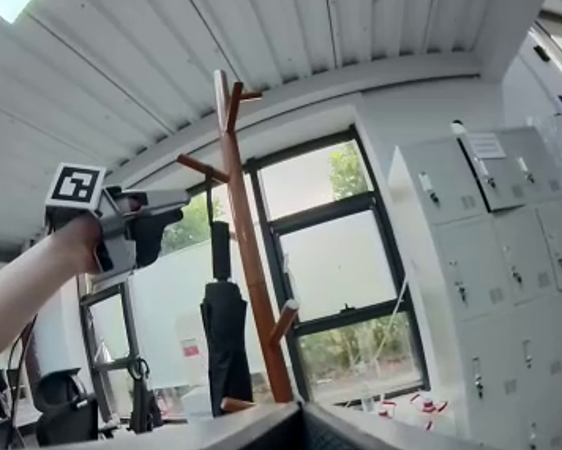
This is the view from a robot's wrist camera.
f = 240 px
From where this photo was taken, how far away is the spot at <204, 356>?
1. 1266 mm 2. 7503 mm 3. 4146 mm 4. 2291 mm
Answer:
1
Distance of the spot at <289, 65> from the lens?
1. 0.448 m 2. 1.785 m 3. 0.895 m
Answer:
2
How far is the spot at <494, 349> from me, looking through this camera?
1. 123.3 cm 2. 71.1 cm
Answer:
2
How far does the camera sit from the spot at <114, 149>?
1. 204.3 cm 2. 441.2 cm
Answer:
1
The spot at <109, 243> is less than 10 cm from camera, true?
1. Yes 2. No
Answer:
2
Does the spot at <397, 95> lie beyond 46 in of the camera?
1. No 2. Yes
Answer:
2
